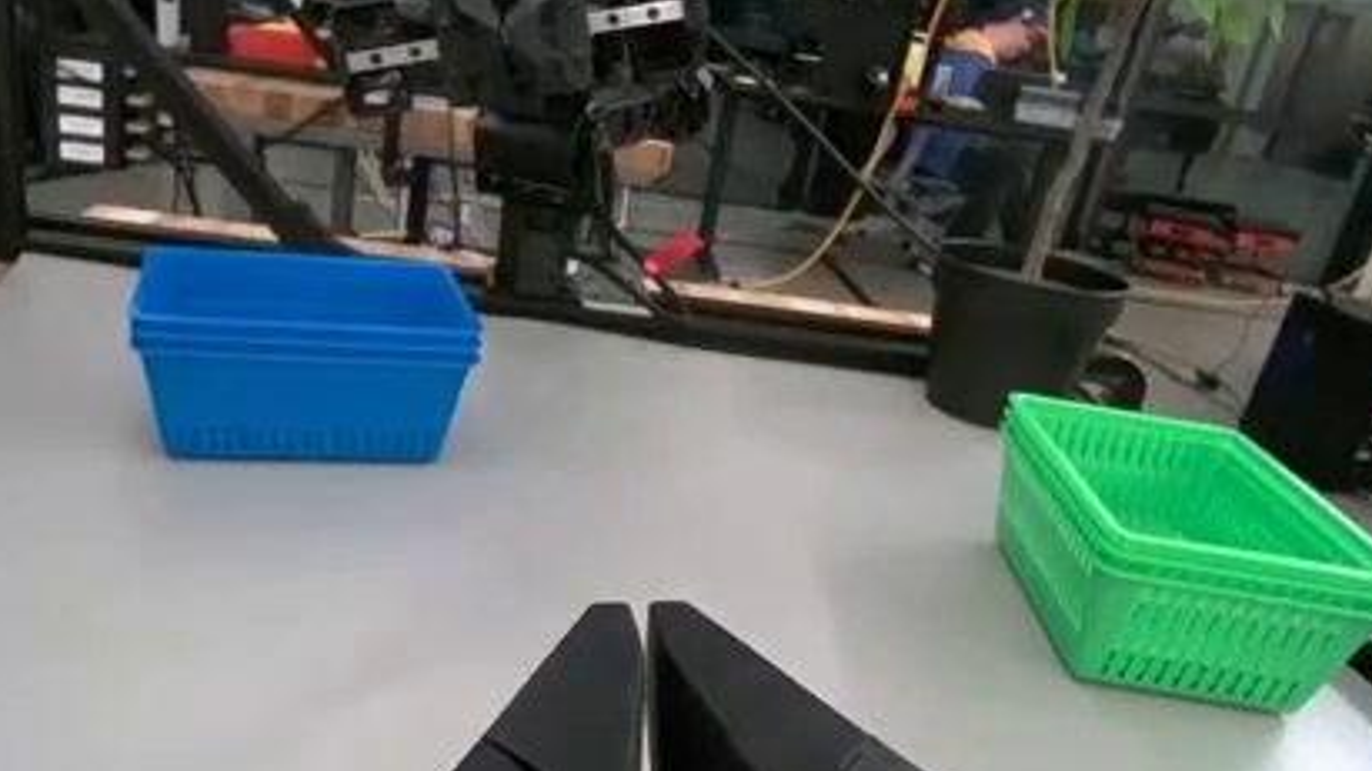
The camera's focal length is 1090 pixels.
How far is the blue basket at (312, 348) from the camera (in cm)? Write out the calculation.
Actual size ≈ 14.2 cm
Opposite edges: (141, 351), (471, 366)
Size in the image = √((471 - 141)² + (366 - 351)²) = 330 px
Distance from the camera = focal length · actual size / size in the image = 1090 · 14.2 / 330 = 46.9 cm
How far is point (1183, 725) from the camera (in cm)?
41.2
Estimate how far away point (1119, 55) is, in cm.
62.2
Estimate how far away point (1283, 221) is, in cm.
465.5
